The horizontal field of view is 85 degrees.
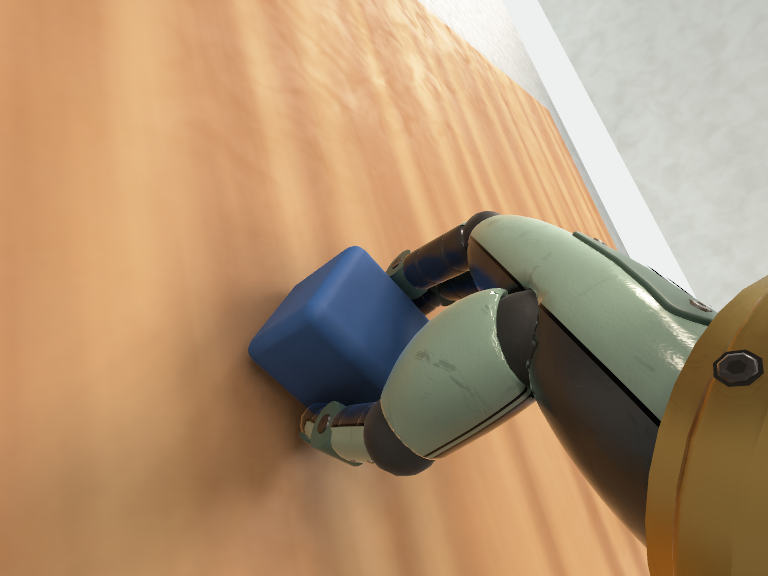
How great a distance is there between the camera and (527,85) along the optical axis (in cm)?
433.5

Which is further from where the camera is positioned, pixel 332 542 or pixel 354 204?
pixel 354 204

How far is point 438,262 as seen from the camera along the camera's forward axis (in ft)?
0.434

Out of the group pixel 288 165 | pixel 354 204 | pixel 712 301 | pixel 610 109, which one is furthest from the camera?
pixel 610 109

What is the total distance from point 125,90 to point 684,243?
8421 mm

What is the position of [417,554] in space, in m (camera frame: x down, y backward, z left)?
(0.100, -0.156, -0.013)

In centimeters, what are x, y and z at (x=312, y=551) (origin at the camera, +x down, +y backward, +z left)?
(8.2, -13.0, 2.2)

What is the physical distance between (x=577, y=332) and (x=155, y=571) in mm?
112

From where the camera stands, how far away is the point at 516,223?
0.101m

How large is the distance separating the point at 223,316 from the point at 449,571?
0.131 meters

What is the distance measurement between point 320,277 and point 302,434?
0.169 ft

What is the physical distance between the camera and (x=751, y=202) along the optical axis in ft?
20.691

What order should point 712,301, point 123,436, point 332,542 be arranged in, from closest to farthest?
point 123,436 → point 332,542 → point 712,301

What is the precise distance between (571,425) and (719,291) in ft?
27.346

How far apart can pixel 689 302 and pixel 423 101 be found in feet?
1.037

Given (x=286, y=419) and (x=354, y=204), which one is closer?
(x=286, y=419)

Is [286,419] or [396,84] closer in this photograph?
[286,419]

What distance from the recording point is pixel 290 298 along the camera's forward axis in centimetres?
14.4

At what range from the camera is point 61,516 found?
0.094 meters

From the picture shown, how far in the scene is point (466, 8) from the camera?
384.3 centimetres

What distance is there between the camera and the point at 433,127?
33.1 cm

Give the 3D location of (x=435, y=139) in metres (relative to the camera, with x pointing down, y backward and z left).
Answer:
(-0.116, -0.325, -0.040)

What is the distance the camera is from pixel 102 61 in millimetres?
149
